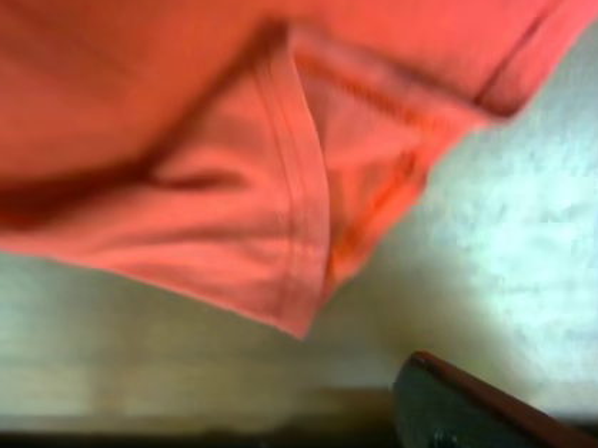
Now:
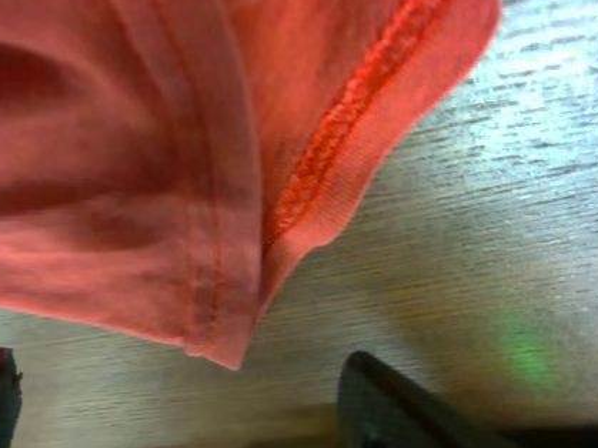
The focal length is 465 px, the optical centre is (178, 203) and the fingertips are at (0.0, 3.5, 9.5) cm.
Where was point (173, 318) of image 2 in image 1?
[271, 306]
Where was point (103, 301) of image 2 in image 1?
[232, 296]
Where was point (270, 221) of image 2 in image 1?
[329, 260]
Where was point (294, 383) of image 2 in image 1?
[325, 368]
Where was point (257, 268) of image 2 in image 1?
[319, 283]
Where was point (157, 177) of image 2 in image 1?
[281, 231]
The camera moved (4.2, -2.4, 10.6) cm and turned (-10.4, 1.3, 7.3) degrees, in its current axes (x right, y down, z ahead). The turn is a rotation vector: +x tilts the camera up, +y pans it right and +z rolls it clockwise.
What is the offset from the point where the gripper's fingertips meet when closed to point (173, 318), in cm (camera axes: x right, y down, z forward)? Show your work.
Match in image 1: (271, 306)
Lens distortion: small
Without the rotation = (271, 306) rotated by (10.4, -1.3, -7.3) degrees = (265, 208)
Parallax in y = 208 - 318 = -110 px
Pixels from centre = 208 - 203 = 5 px
Depth = (focal length * move down - pixels from centre * move ahead) / parallax = (465 * (-2.4) - 5 * 10.6) / (-110) = (-1116 - 53) / (-110) = -1169 / (-110) = 10.6 cm
Right of the camera = (x - centre x) * depth / focal length = (173 - 178) * 10.6 / 465 = -0.1 cm
Down from the camera = (y - centre y) * depth / focal length = (318 - 203) * 10.6 / 465 = 2.6 cm
Offset = (right, down, depth) - fingertips = (-0.1, 2.6, 10.6) - (0.0, 3.5, 9.5) = (-0.1, -0.9, 1.1) cm
Is that point where the fingertips would close? maybe
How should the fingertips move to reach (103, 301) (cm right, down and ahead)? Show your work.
Match in image 1: (232, 296)
Lens distortion: small
Without the rotation = (232, 296) rotated by (10.4, -1.3, -7.3) degrees = (226, 204)
Parallax in x = 226 - 103 = 123 px
Pixels from centre = 226 - 178 = 48 px
Depth = (focal length * move right - pixels from centre * move ahead) / parallax = (465 * 4.2 - 48 * 10.6) / 123 = (1953 - 508.8) / 123 = 1444.2 / 123 = 11.7 cm
Right of the camera = (x - centre x) * depth / focal length = (103 - 178) * 11.7 / 465 = -1.9 cm
Down from the camera = (y - centre y) * depth / focal length = (301 - 203) * 11.7 / 465 = 2.5 cm
Offset = (right, down, depth) - fingertips = (-1.9, 2.5, 11.7) - (0.0, 3.5, 9.5) = (-1.9, -1.0, 2.2) cm
Is that point where the fingertips would close? no
